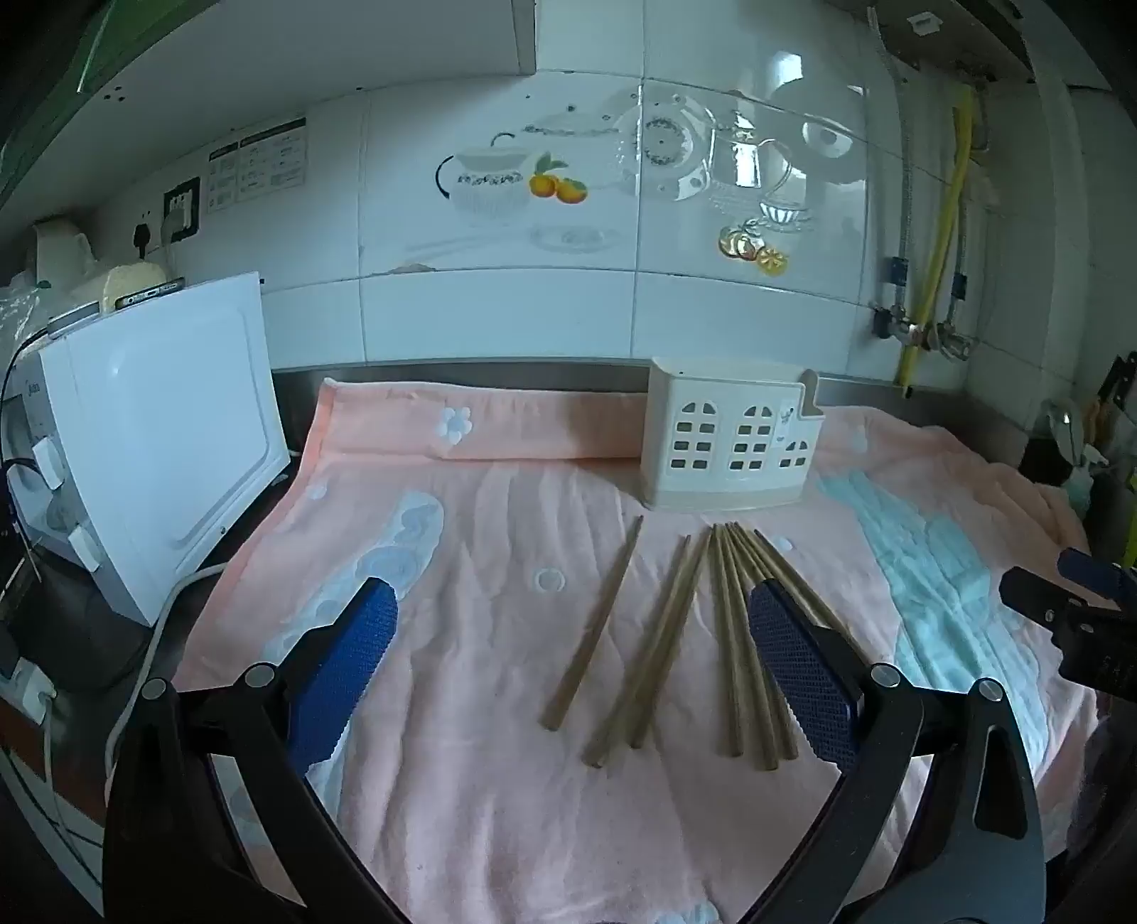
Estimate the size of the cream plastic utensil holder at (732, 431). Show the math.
Physical size ~ 15.7 cm
Edges: (731, 510), (733, 360)
Apparent size = sqrt((733 - 731)**2 + (510 - 360)**2) = 150 px
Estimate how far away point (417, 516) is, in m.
0.41
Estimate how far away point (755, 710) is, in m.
0.23
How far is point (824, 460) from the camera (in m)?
0.54
